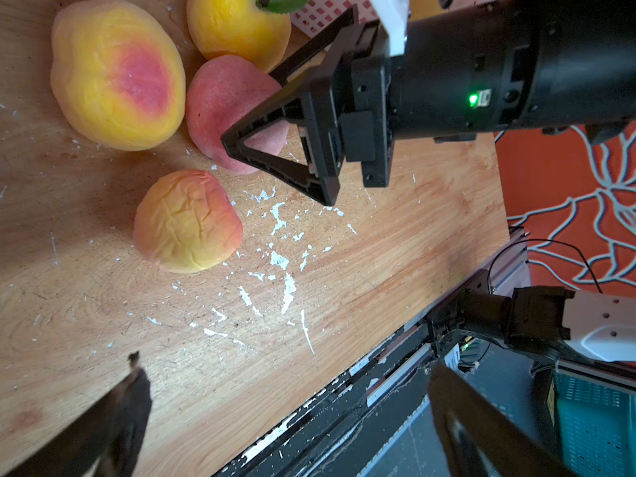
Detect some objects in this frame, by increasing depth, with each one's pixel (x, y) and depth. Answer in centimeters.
wrinkled yellow peach: [117, 78]; 14.3 cm
wrinkled yellow peach: [187, 222]; 16.5 cm
wrinkled yellow peach: [217, 28]; 19.2 cm

